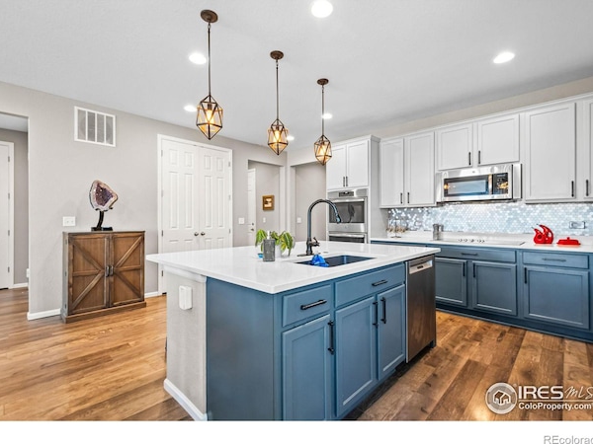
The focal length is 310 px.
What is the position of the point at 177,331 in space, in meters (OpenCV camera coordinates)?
(-0.77, 0.70, 1.98)

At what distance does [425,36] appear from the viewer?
2589 mm

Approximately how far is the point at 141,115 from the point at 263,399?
14.1ft

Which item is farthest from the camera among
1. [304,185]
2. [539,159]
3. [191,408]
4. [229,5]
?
[304,185]

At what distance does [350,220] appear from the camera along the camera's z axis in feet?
16.1

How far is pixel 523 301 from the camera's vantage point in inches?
129

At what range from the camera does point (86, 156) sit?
3.89 metres

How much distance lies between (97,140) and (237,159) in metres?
2.27

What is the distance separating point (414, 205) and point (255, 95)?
266cm

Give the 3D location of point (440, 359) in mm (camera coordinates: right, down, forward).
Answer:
(1173, 1128, 2557)

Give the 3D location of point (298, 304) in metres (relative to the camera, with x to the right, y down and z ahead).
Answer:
(0.01, 0.39, 1.46)

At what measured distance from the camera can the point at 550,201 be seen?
11.3 ft

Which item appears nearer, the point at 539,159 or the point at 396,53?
the point at 396,53

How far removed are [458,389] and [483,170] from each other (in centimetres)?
276

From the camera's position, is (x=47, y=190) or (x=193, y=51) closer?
(x=193, y=51)

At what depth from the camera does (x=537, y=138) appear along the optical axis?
3.48 m

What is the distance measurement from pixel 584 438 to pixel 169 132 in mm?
5115

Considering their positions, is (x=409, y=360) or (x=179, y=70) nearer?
(x=409, y=360)

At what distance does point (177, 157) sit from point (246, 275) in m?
3.87

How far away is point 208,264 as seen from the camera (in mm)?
1801

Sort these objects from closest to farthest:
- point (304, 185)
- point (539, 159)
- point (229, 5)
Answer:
point (229, 5) → point (539, 159) → point (304, 185)

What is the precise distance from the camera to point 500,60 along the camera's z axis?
3.00m

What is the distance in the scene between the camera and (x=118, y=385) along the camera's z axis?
214 cm
